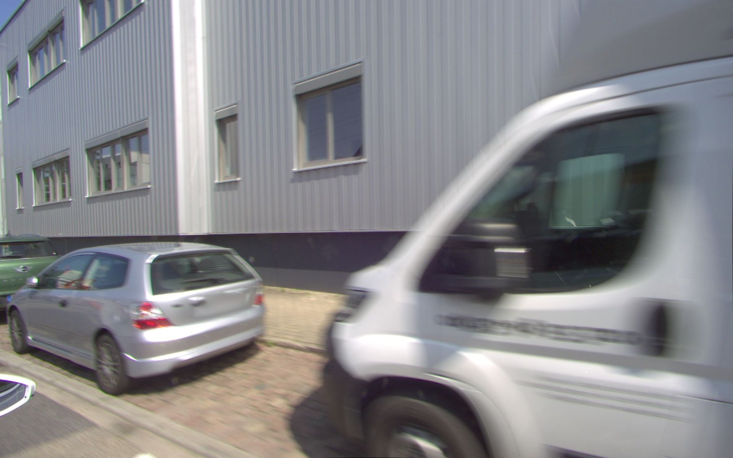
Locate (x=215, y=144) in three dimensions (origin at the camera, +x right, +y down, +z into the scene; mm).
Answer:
(-3993, -2313, 9867)

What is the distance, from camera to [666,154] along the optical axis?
4.52 ft

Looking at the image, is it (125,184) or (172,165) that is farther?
(125,184)

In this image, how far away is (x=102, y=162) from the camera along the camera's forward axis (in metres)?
12.5

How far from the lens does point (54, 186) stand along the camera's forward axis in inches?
614

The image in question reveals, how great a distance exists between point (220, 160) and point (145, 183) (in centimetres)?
274

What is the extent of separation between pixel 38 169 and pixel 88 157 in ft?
19.4

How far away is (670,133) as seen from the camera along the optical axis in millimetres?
1357

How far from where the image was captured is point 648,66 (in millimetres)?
1454

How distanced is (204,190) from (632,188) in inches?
379

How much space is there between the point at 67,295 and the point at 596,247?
5133mm

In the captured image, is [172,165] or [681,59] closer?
[681,59]

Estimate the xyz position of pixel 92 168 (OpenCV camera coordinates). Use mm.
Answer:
(-9490, -2244, 12938)

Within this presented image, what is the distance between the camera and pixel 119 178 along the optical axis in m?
12.1

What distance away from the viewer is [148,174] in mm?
11968

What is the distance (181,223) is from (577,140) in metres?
9.78

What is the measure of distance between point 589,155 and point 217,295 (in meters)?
3.59

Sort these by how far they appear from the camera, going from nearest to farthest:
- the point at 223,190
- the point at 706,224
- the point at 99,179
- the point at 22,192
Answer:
the point at 706,224 → the point at 223,190 → the point at 99,179 → the point at 22,192

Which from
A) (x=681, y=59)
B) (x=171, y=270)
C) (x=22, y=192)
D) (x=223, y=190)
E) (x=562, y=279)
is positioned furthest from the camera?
(x=22, y=192)

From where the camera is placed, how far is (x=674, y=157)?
53.9 inches

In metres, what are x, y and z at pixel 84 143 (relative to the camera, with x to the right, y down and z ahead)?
(-9.74, -3.07, 12.94)

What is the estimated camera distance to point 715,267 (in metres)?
1.32

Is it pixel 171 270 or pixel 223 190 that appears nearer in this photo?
pixel 171 270
